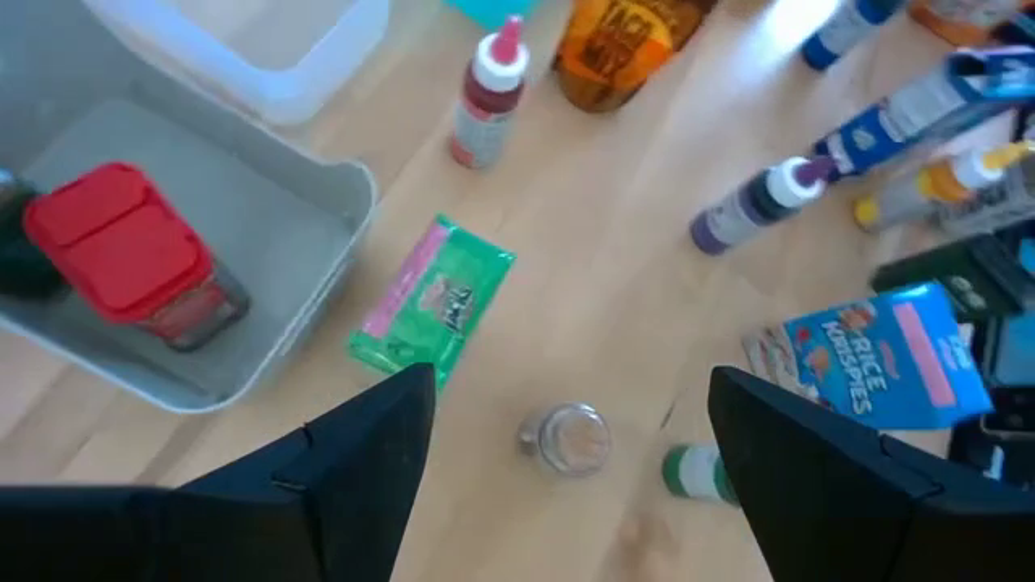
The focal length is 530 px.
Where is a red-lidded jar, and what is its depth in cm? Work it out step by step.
Location: (105, 227)
Edge pixels: (68, 184), (205, 340)
Apparent size = sqrt((205 - 68)^2 + (340 - 184)^2) = 208 px
True size ≈ 9.1 cm
Depth = focal length * true size / apparent size = 530 * 9.1 / 208 = 23.2 cm
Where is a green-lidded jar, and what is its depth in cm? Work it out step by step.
Location: (696, 476)
Edge pixels: (698, 496), (707, 445)
Apparent size = sqrt((707 - 698)^2 + (496 - 445)^2) = 52 px
True size ≈ 3.0 cm
Depth = focal length * true size / apparent size = 530 * 3.0 / 52 = 30.6 cm
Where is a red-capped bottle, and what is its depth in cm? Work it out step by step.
Location: (494, 80)
Edge pixels: (465, 84), (519, 98)
Apparent size = sqrt((519 - 465)^2 + (98 - 84)^2) = 56 px
True size ≈ 3.2 cm
Depth = focal length * true size / apparent size = 530 * 3.2 / 56 = 30.3 cm
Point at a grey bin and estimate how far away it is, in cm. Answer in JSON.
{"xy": [278, 207], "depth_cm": 32.0}
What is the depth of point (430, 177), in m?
0.355
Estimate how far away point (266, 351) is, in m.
0.298
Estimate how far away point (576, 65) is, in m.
0.372
